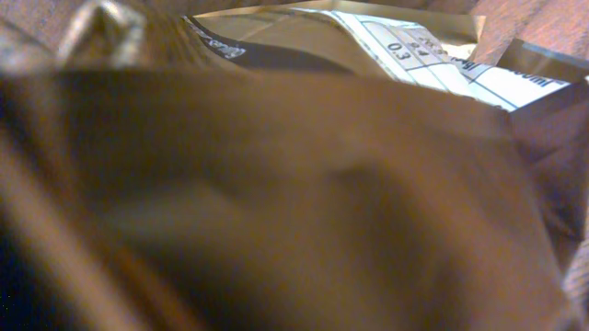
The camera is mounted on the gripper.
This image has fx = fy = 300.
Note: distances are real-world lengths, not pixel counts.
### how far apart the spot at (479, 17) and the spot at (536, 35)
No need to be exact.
Approx. 20 millimetres

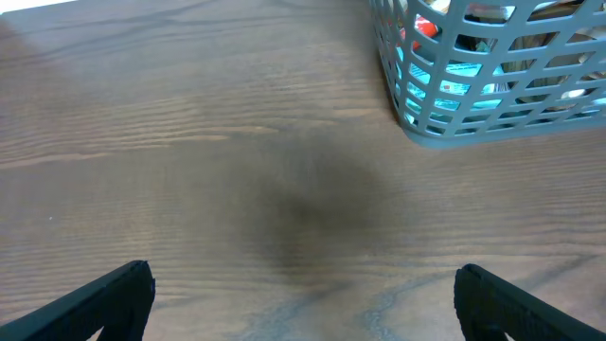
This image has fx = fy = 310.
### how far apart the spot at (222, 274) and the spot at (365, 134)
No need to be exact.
Approx. 220 millimetres

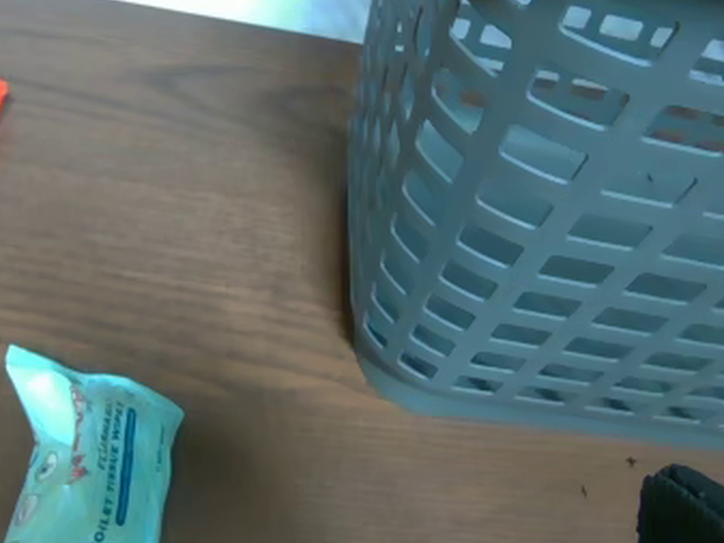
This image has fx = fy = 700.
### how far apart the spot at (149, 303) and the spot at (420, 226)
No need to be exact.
Approx. 174 millimetres

